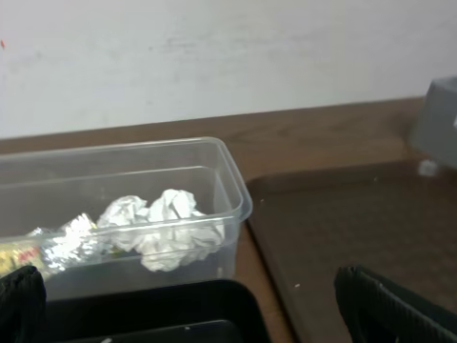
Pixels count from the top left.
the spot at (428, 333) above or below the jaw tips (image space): below
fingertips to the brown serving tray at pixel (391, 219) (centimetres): 34.6
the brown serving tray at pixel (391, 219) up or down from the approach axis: down
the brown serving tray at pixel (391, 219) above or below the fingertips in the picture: above
